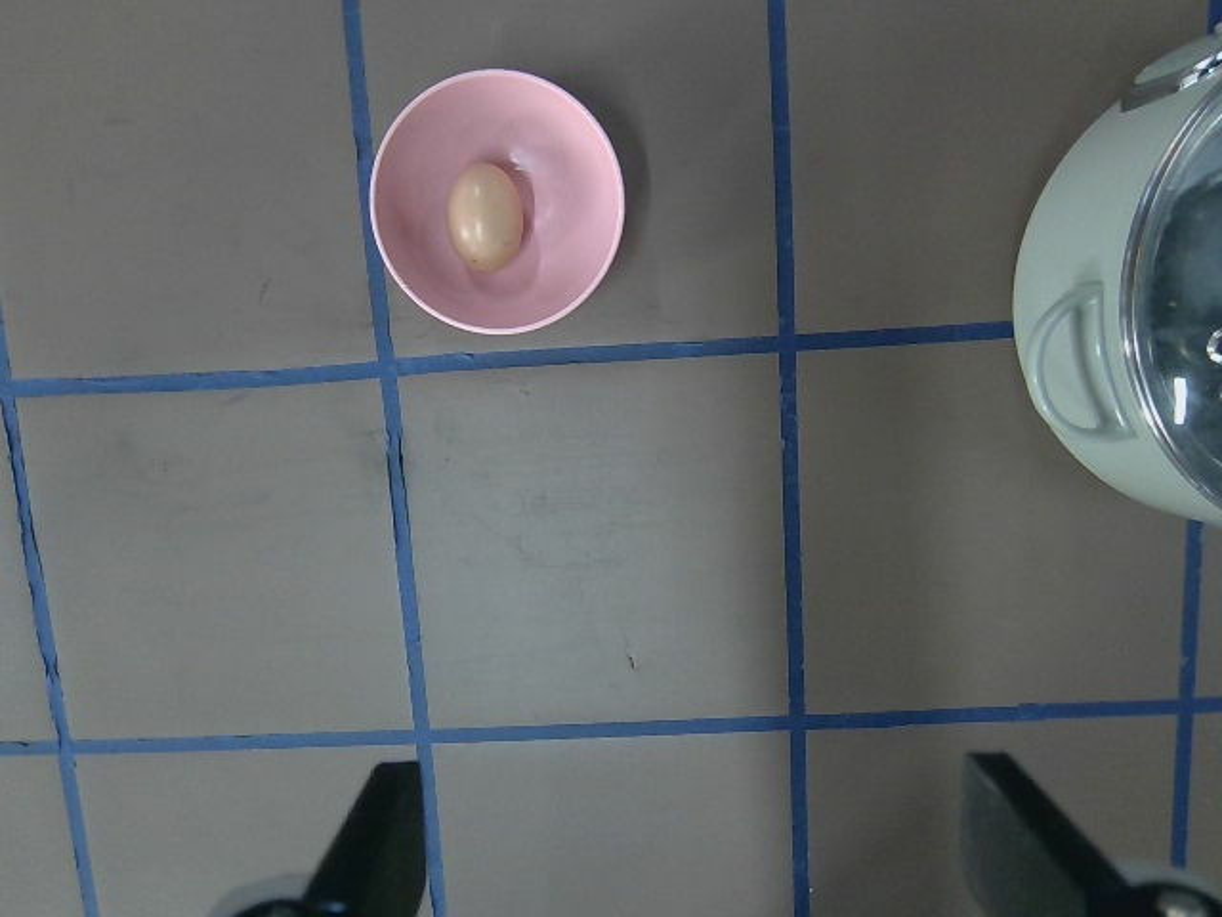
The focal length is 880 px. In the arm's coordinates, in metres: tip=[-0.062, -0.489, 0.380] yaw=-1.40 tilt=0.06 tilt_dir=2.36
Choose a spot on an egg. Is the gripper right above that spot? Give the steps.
Egg: at (485, 213)
Going straight down, the gripper lands at: (669, 467)
Offset right in the image ≈ -0.101 m
Offset up in the image ≈ 0.148 m
Image right, in the arm's axes = (cos(yaw), sin(yaw)) = (cos(-1.40), sin(-1.40)) = (0.170, -0.985)
Image up, in the arm's axes = (-sin(yaw), cos(yaw)) = (0.985, 0.170)
Move = offset right × image right + offset up × image up = -0.101 × (0.170, -0.985) + 0.148 × (0.985, 0.170) = (0.129, 0.125) m
New position = tip + move = (-0.062, -0.489) + (0.129, 0.125) = (0.067, -0.364) m
Distance to move = √(0.129² + 0.125²) = 0.180 m
Lined up (within 0.02 m)? 0.180 ≥ 0.02, so no
